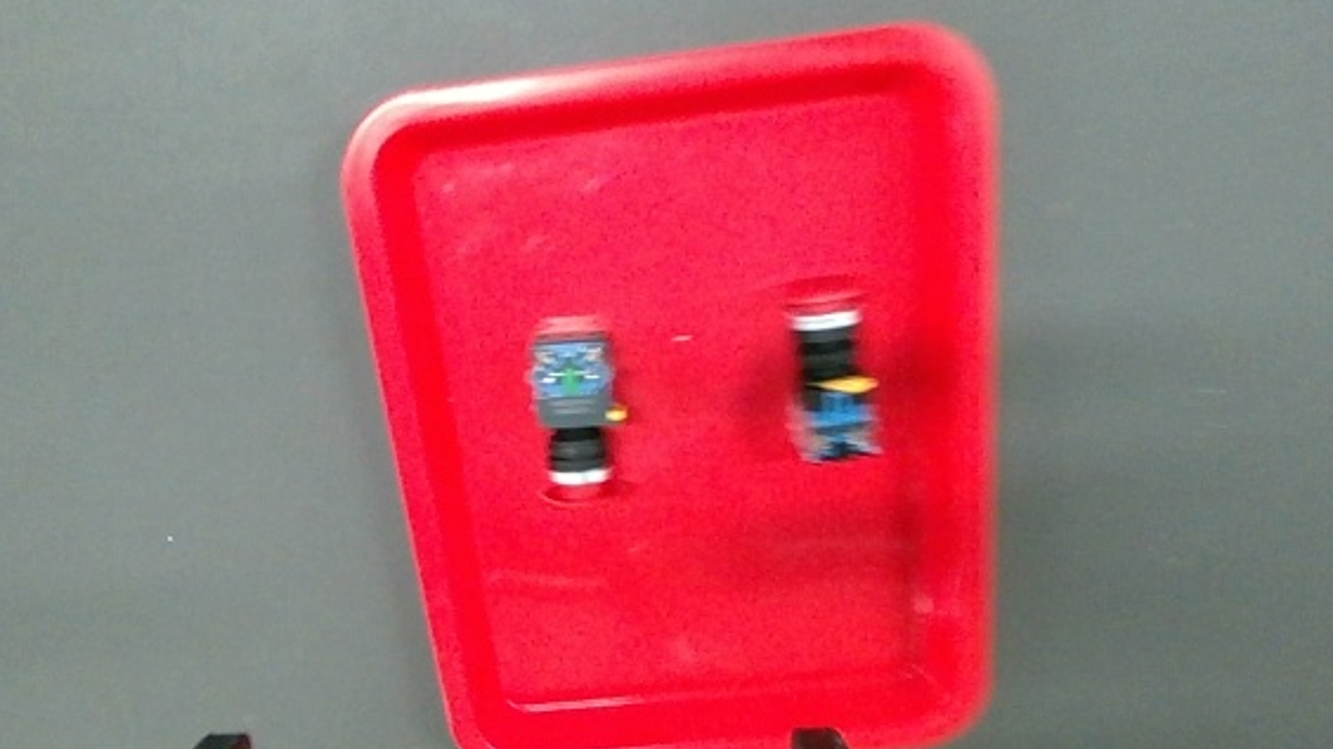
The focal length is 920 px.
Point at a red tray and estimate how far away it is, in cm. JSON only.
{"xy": [748, 594], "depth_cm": 45.8}
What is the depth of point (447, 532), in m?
0.433
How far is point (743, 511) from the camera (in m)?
0.444
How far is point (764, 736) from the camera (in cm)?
46.6
